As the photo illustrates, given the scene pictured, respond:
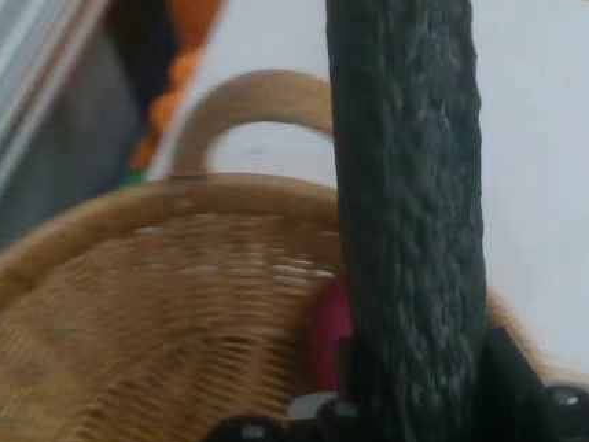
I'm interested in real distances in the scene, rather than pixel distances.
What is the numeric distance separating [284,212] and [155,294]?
7.2cm

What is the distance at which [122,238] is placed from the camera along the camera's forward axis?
0.37 meters

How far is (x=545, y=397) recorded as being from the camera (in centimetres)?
13.8

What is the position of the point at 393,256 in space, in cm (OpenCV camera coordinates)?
(1.8, 0.6, 15.2)

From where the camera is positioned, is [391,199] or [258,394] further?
[258,394]

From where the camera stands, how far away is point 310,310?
0.38 meters

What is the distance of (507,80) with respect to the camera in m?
0.50

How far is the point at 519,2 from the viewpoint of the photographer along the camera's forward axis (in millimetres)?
538

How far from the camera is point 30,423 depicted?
14.04 inches

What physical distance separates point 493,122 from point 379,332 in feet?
1.17

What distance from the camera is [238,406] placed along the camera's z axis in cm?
37.5

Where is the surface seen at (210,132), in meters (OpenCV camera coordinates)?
(-0.037, -0.039, 0.365)

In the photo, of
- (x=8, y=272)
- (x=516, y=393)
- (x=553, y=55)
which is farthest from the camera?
(x=553, y=55)

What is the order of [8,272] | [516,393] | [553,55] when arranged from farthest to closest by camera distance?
[553,55] → [8,272] → [516,393]

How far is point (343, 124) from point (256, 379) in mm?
244

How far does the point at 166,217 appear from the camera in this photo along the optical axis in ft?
1.22

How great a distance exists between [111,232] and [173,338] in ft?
0.19

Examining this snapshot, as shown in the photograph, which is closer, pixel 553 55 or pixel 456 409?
pixel 456 409

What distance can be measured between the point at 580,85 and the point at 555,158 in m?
0.06

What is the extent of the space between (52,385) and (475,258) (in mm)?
258

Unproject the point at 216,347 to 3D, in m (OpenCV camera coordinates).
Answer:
(-0.037, 0.060, 0.387)

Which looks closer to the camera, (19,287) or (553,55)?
(19,287)

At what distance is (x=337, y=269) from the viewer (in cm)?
37.6
